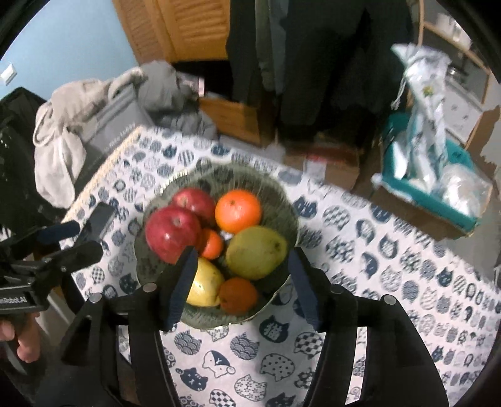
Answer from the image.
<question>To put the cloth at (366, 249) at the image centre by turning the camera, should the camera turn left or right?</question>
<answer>Right.</answer>
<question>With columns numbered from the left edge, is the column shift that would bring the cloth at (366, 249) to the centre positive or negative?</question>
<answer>Negative.</answer>
